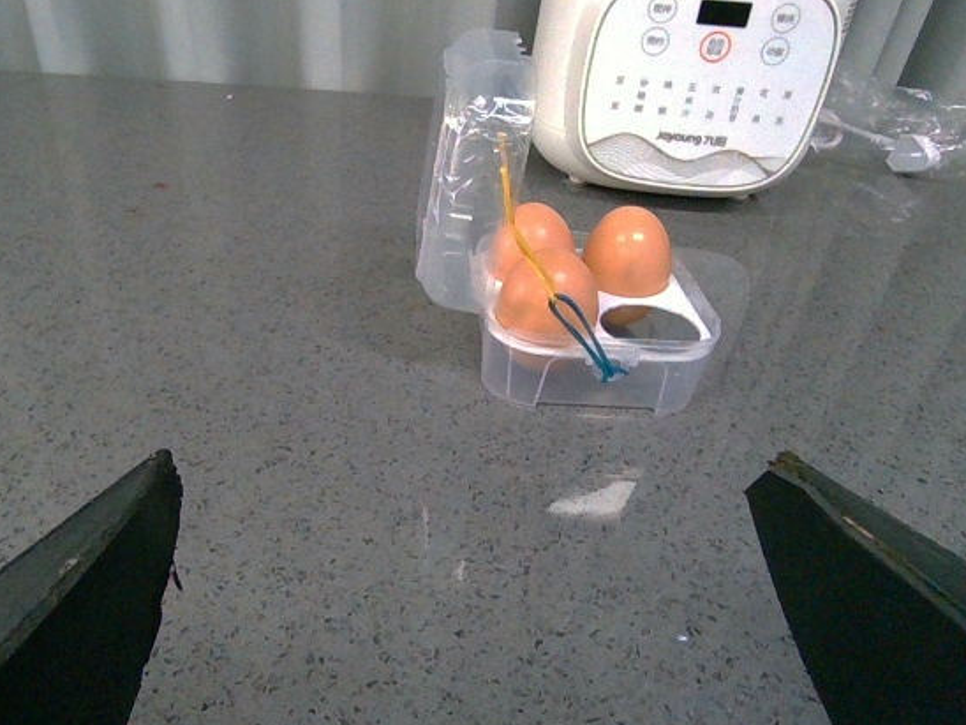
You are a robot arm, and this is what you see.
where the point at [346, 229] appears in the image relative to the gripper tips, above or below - above
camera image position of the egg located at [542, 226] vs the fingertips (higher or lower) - higher
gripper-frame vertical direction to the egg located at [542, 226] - down
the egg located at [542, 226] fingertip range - 0.23m
